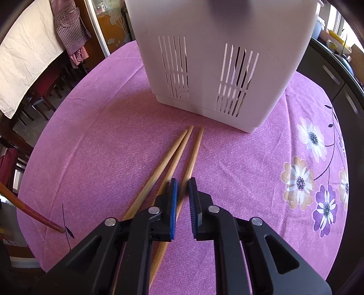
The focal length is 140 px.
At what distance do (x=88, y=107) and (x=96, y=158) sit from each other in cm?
10.6

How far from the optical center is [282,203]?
112mm

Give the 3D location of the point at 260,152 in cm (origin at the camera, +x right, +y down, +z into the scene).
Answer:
(8.8, 0.3, 13.8)

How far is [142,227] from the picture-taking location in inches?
2.48

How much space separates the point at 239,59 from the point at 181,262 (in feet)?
0.567

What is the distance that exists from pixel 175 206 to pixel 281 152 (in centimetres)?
13.6

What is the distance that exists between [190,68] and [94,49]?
1264 mm

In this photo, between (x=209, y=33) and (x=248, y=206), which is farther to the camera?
(x=248, y=206)

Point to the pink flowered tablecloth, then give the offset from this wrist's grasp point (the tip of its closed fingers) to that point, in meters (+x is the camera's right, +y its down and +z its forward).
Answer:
(95, 140), offset (-0.112, -0.048, 0.031)

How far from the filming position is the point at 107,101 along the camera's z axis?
192 millimetres

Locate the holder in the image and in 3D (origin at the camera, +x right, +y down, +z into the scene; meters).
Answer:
(218, 54), at (0.028, -0.069, 0.082)

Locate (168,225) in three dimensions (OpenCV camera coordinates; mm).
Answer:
(-7, 43, 71)

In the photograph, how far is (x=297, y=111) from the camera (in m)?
0.161

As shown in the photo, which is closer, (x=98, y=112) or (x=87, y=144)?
(x=87, y=144)

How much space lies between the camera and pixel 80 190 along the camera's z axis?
0.435ft

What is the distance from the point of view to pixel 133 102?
7.21 inches

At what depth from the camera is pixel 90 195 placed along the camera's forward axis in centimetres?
12.9

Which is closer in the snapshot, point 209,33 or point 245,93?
point 209,33

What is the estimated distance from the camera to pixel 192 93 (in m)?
0.134
